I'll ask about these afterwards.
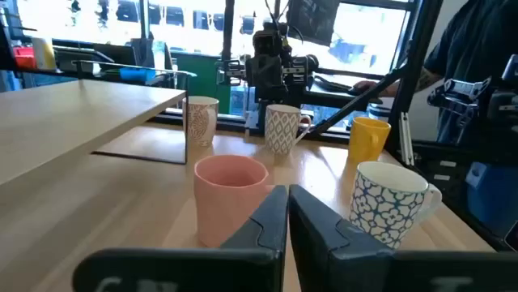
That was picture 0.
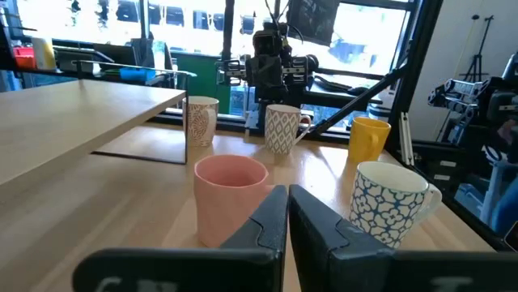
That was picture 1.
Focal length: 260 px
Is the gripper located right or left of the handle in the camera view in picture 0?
left
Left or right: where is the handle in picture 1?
right
